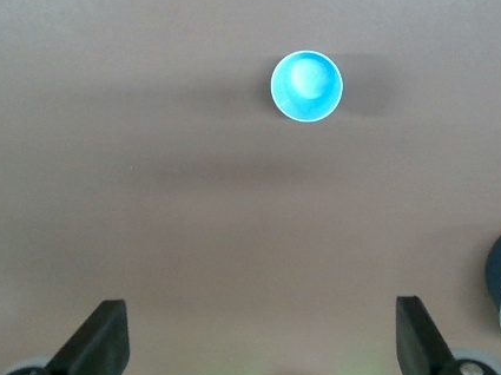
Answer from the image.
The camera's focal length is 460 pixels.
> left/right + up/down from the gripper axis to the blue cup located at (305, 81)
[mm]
29 millimeters to the right and 81 millimeters up
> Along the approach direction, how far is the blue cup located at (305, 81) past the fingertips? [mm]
roughly 395 millimeters
